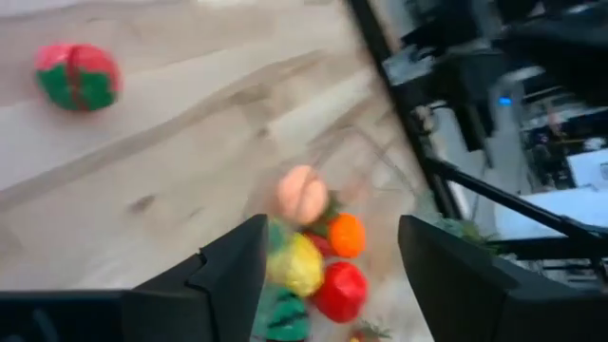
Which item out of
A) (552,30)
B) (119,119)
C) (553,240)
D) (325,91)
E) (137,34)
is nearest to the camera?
(552,30)

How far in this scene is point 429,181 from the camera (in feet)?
2.067

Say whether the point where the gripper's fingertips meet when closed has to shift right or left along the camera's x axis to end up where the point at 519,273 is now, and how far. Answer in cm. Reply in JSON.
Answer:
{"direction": "right", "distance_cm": 3.6}

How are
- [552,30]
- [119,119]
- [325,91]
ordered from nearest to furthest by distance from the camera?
[552,30] → [119,119] → [325,91]

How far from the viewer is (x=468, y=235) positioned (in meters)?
0.498

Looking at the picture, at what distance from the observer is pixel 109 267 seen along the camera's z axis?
0.205 m

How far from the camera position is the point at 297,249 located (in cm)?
26.7

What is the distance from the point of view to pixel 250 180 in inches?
12.03

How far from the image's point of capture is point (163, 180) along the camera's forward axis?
24.4cm

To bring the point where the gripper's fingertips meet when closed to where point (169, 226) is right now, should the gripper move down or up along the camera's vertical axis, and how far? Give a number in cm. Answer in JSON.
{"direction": "down", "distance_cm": 2.2}

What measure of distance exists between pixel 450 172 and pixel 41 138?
0.603 meters

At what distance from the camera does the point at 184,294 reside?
54 millimetres

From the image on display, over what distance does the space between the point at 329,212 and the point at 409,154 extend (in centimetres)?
32.2

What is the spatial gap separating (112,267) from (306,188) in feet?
0.548

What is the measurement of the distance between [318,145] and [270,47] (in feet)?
0.436

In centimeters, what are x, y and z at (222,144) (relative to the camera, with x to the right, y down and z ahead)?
(-7.9, -2.8, 29.1)

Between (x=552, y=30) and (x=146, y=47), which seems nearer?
(x=552, y=30)

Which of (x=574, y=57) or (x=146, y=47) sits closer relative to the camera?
(x=574, y=57)

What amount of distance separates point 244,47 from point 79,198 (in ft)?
0.734

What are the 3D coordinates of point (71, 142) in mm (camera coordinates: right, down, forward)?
(-157, -21, 204)

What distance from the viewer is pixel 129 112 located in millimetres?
235

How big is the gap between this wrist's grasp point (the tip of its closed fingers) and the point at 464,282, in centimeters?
4.8

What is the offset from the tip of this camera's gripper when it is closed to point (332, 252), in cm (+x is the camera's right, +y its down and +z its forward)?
(1.8, 6.6, 22.5)

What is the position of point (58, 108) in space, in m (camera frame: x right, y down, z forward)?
(-0.165, -0.043, 0.202)

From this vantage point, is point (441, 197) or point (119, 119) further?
point (441, 197)

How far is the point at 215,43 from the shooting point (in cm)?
31.0

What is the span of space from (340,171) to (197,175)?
208 mm
